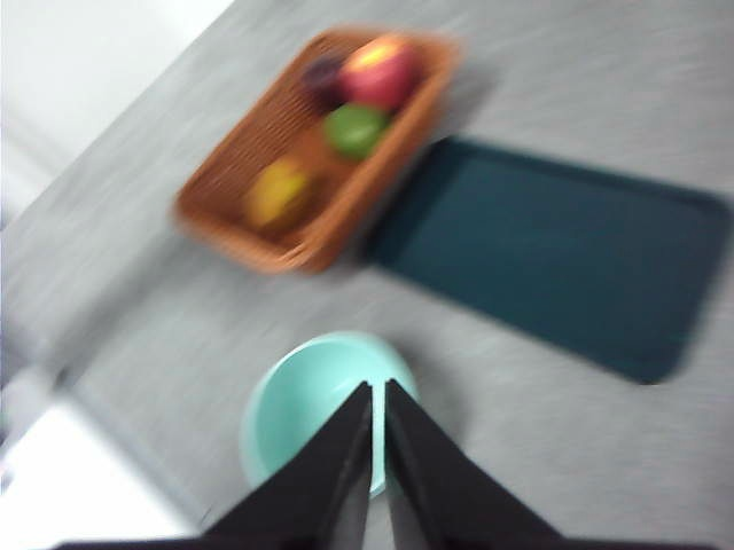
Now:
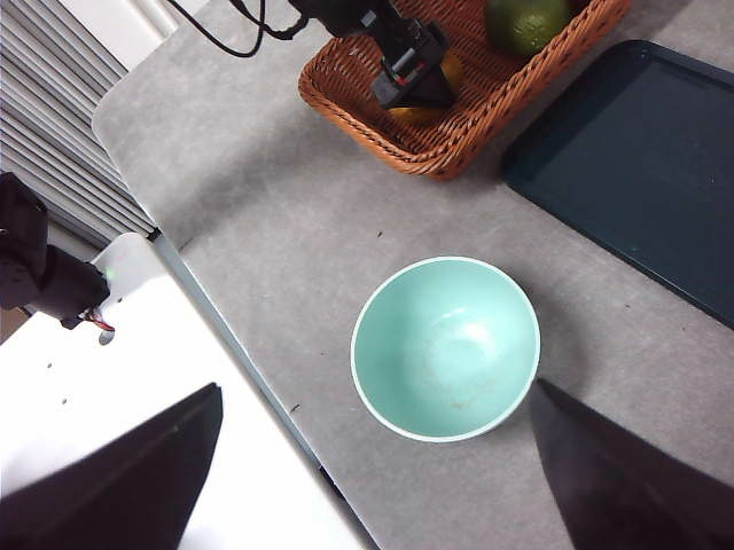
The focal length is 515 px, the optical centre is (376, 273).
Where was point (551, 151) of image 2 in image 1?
[404, 233]
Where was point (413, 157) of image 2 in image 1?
[282, 256]
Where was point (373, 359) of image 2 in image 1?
[270, 447]
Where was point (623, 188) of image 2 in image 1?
[464, 254]
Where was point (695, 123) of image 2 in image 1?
[510, 193]
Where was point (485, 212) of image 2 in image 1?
[358, 293]
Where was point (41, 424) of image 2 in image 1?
out of view
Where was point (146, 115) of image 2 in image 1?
[33, 257]
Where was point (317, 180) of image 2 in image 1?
[205, 290]
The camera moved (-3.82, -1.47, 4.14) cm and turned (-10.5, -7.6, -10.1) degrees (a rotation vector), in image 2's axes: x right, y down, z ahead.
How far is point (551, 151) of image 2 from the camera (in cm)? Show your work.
Match in image 1: (404, 233)
Lens distortion: small
With the camera's turn undone = (404, 233) rotated by (10.5, 7.6, 10.1) degrees = (491, 146)
Disparity in x = 491 − 551 = -60 px
Pixels from centre = 491 − 376 = 115 px
Depth = (focal length × move right − pixels from centre × move ahead) / disparity = (515 × (-3.82) − 115 × 4.14) / (-60) = (-1967.3 − 476.1) / (-60) = -2443.4 / (-60) = 40.7 cm
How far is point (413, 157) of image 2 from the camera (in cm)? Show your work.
Match in image 1: (282, 256)
Lens distortion: small
With the camera's turn undone = (282, 256) rotated by (10.5, 7.6, 10.1) degrees = (363, 151)
Disparity in x = 363 − 413 = -50 px
Pixels from centre = 363 − 376 = -13 px
Depth = (focal length × move right − pixels from centre × move ahead) / disparity = (515 × (-3.82) − (-13) × 4.14) / (-50) = (-1967.3 − (-53.82)) / (-50) = -1913.48 / (-50) = 38.3 cm
